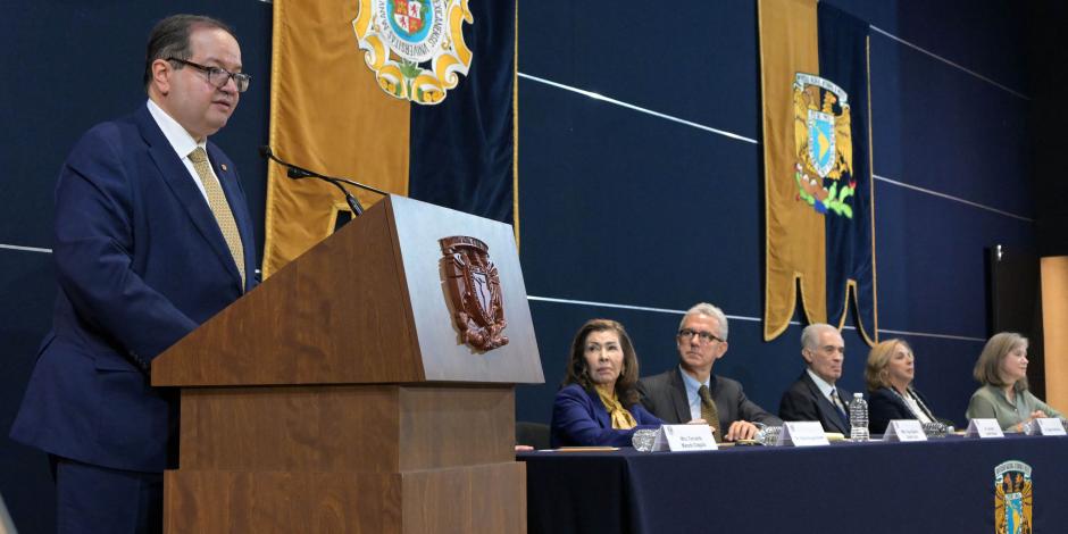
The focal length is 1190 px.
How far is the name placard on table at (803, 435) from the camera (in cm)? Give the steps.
Edges: (777, 443), (830, 443)
Physical size across the line of sight ≈ 13.8 cm
Size in pixels = 830 - 777 = 53 px
Depth = focal length · physical size / size in pixels = 1190 · 13.8 / 53 = 309.8 cm
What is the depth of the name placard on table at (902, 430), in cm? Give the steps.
Edges: (883, 437), (927, 437)
Physical size across the line of sight ≈ 13.4 cm
Size in pixels = 927 - 883 = 44 px
Depth = focal length · physical size / size in pixels = 1190 · 13.4 / 44 = 362.4 cm
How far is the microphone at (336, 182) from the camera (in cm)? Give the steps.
Edges: (262, 146), (386, 196)
Physical size across the line of sight ≈ 24.2 cm
Size in pixels = √((386 - 262)² + (196 - 146)²) = 134 px
Depth = focal length · physical size / size in pixels = 1190 · 24.2 / 134 = 214.9 cm
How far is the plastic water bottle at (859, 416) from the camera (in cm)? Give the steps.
Edges: (858, 392), (860, 441)
Physical size across the line of sight ≈ 14.8 cm
Size in pixels = √((860 - 858)² + (441 - 392)²) = 49 px
Depth = focal length · physical size / size in pixels = 1190 · 14.8 / 49 = 359.4 cm
